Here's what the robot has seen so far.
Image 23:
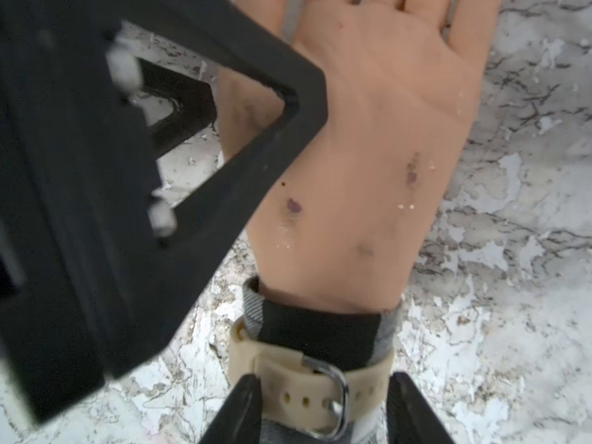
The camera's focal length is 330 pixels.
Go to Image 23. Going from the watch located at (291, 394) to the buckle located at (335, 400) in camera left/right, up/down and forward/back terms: 1.3 centimeters right, 0.1 centimeters down and 0.1 centimeters back.
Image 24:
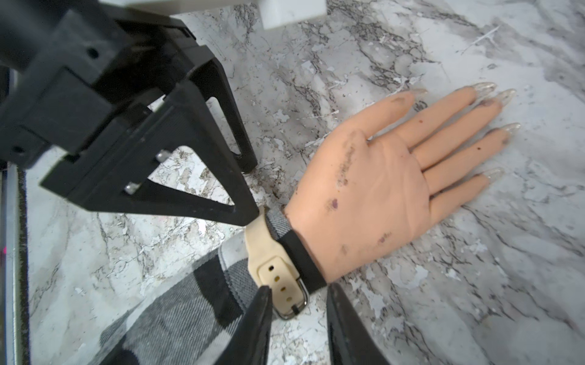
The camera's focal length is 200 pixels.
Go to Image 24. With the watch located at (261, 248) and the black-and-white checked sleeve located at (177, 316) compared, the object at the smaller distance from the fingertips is the watch.
